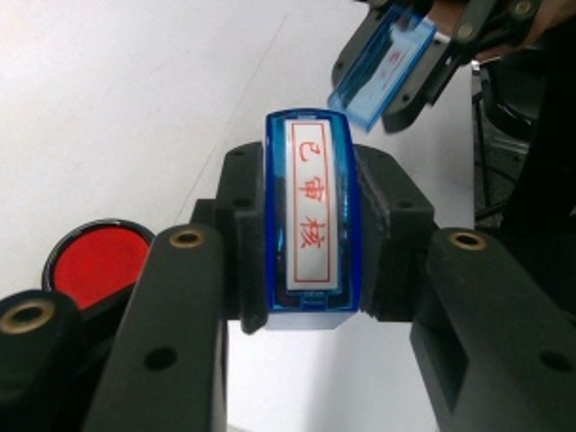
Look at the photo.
farther from lens, the point at x=353, y=334 or the point at x=54, y=21: point at x=54, y=21
the point at x=180, y=131 z distance from camera (centimeters): 32
depth to the point at x=273, y=88 (centimeters): 37
